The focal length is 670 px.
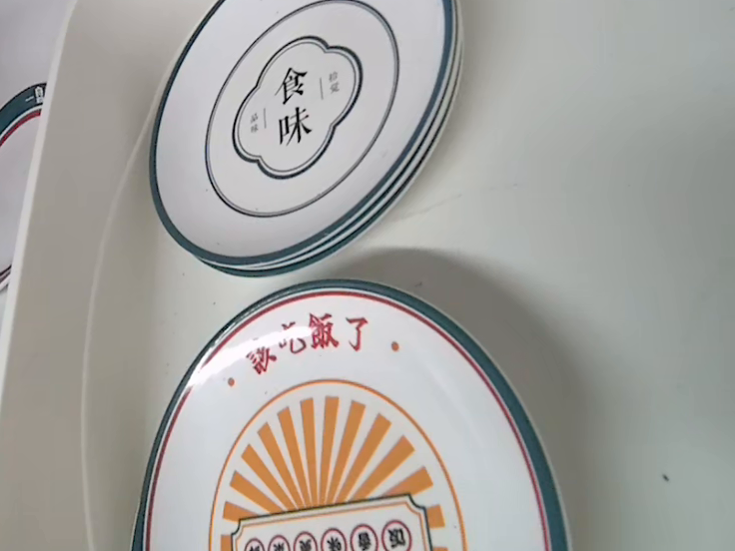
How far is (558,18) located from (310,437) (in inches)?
7.63

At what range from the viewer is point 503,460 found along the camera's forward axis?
0.232 m

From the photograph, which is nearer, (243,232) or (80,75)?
(243,232)

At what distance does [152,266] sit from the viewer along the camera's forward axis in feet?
1.178

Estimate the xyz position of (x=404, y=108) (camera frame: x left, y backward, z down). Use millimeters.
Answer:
(-13, -297, -68)

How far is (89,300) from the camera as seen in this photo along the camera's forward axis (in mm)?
320

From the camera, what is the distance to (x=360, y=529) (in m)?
0.257

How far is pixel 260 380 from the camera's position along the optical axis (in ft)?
0.967

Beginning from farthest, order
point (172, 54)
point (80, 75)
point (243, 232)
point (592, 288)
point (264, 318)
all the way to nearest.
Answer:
point (172, 54) > point (80, 75) > point (243, 232) > point (264, 318) > point (592, 288)

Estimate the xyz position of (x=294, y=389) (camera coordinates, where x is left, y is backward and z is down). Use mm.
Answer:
(33, -286, 44)

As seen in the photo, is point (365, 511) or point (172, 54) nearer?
point (365, 511)

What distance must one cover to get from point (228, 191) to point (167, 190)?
0.125ft

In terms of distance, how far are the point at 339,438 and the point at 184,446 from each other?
0.077m

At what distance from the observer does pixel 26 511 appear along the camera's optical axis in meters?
0.264

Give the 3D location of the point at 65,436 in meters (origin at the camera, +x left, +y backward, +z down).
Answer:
(0.137, -0.288, 0.069)

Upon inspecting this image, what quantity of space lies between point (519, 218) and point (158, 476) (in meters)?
0.185

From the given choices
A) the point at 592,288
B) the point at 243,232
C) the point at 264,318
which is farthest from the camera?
the point at 243,232

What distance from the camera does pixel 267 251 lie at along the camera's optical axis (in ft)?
1.010

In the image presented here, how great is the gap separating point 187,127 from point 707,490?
0.905 feet

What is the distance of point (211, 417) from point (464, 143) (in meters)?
0.158

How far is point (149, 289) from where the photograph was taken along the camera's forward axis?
0.352m

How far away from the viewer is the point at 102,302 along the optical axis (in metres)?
0.325

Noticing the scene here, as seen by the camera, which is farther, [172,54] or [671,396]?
[172,54]
